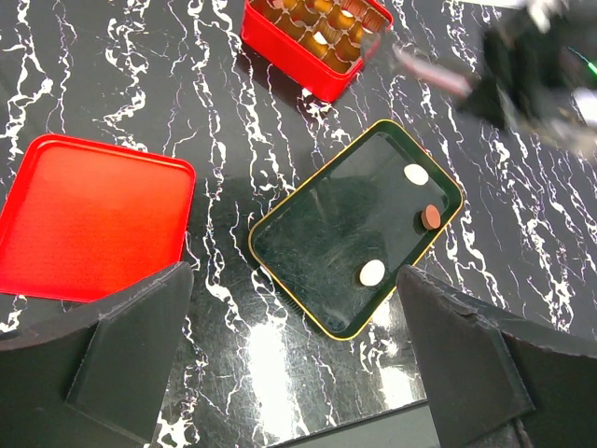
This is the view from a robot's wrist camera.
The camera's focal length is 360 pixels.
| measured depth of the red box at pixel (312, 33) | 547 mm |
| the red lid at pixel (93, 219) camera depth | 412 mm |
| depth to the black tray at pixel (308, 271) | 464 mm |
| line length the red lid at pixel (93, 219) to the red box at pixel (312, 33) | 406 mm |
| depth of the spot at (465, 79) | 344 mm |
